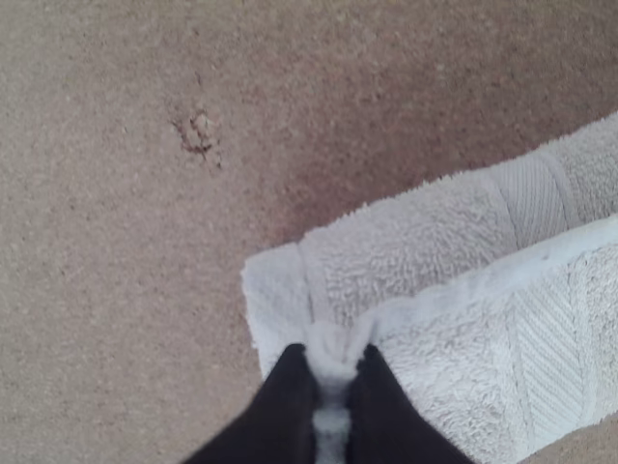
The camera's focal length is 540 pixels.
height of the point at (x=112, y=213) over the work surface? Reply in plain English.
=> Relative to the work surface, the height of the point at (x=112, y=213) is 0.0 centimetres.
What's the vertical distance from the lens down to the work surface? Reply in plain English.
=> The camera is 15.7 centimetres above the work surface.
